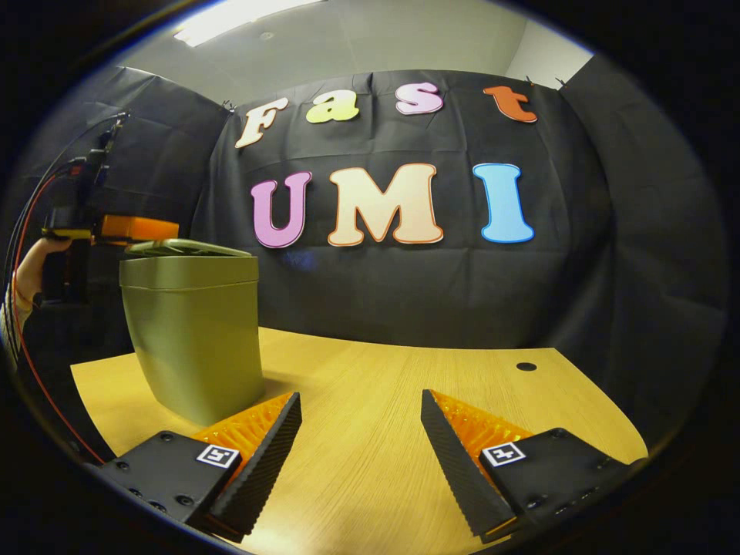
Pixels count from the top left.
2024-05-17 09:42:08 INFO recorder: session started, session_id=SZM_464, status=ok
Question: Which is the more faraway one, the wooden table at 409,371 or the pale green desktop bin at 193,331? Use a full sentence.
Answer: Of the wooden table at 409,371 and the pale green desktop bin at 193,331, the more remote from the camera is the wooden table.

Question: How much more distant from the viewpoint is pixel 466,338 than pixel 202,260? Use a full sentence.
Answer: Pixel 466,338 sits deeper in the scene than pixel 202,260, by 42.8 cm.

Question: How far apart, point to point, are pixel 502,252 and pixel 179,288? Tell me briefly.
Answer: The Euclidean distance from pixel 502,252 to pixel 179,288 measures 75.9 cm.

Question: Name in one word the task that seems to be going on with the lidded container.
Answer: Opening

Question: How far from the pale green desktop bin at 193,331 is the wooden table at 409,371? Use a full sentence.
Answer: The distance from the wooden table at 409,371 to the pale green desktop bin at 193,331 is 48.2 cm.

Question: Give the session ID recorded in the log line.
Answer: SZM_464

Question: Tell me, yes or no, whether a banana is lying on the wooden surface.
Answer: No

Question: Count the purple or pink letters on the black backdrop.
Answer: Two

